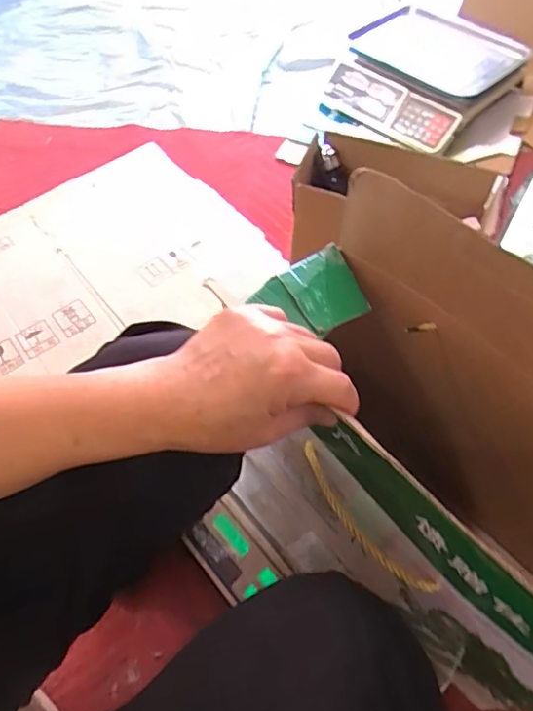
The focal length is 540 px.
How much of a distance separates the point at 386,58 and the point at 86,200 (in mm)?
745

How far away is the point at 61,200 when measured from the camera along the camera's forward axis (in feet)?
3.62

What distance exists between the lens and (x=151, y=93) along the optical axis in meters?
1.31

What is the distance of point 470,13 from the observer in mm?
1291

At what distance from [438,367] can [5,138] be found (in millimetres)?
1175

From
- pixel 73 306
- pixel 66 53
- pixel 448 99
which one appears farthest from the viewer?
pixel 66 53

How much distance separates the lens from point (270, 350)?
0.29m

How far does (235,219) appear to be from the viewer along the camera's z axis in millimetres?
1027

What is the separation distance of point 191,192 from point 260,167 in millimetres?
167

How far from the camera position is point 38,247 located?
3.318 ft

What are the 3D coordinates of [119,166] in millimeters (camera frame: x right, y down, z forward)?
(-309, -397, 1133)

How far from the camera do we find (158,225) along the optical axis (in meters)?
1.00

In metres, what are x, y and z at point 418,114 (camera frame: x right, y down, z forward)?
(0.321, -0.508, 1.141)

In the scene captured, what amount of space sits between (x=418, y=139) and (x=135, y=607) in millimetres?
1019

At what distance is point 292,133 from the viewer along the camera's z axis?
1.25 m

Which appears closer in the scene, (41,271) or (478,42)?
(41,271)

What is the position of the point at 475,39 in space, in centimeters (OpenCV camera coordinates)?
(48.0, -72.6, 124.2)

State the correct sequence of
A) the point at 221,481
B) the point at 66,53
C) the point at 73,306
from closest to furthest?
the point at 221,481 → the point at 73,306 → the point at 66,53

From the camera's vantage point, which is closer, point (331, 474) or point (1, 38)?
point (331, 474)

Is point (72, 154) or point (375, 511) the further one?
point (72, 154)

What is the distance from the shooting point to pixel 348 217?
460 millimetres

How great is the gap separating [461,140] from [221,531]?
1.00 m

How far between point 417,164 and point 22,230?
72.6cm
